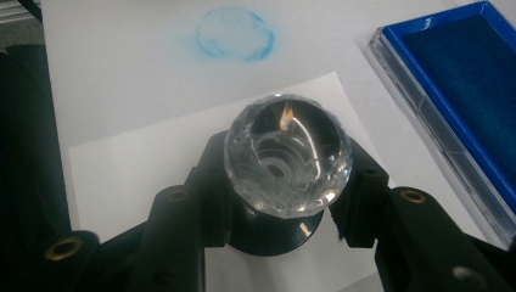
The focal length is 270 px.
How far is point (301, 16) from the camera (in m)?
0.176
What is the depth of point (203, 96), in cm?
14.6
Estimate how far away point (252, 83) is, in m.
0.152
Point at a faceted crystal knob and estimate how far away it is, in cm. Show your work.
Location: (289, 159)
Opposite edges: (224, 156), (351, 156)
Apparent size = 351 - 224 = 127 px
True size ≈ 4.2 cm
Depth = focal length · true size / apparent size = 270 · 4.2 / 127 = 8.9 cm
